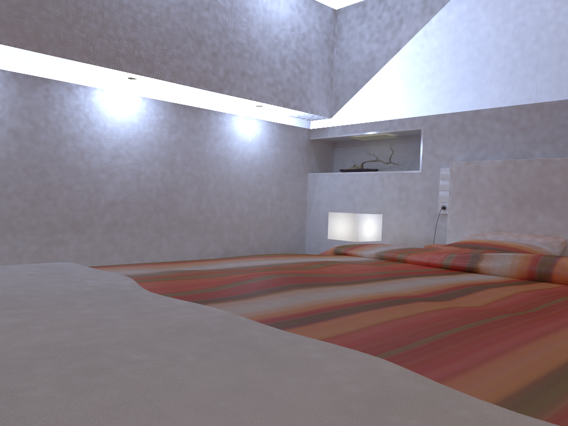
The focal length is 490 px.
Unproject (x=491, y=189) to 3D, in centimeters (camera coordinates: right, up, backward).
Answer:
(117, 13, -278)

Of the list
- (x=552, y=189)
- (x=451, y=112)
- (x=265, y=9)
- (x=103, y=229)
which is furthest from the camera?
(x=265, y=9)

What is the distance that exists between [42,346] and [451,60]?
3.02 m

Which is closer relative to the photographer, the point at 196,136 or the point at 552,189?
the point at 552,189

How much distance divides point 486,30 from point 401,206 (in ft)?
3.88

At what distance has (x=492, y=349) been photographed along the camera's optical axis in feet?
2.39

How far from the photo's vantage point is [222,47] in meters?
3.08

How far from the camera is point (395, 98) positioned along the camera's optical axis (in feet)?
11.1

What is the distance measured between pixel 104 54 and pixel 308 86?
153cm

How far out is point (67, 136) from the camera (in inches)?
105

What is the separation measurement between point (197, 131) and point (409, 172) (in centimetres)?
143

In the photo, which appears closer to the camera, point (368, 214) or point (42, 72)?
point (42, 72)

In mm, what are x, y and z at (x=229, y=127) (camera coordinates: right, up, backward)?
(-375, 594, -3412)

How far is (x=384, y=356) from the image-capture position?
69 cm

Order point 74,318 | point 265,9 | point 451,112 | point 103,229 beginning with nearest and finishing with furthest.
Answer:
point 74,318 < point 103,229 < point 451,112 < point 265,9

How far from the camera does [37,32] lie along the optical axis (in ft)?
7.69

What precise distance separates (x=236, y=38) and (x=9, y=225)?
1.73 metres

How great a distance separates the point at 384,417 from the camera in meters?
0.45

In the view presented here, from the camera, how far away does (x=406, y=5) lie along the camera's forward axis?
131 inches

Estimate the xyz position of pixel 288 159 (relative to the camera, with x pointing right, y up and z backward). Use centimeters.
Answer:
(4, 41, -381)

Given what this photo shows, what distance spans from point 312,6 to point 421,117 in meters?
1.19

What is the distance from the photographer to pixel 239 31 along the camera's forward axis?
3.16 m
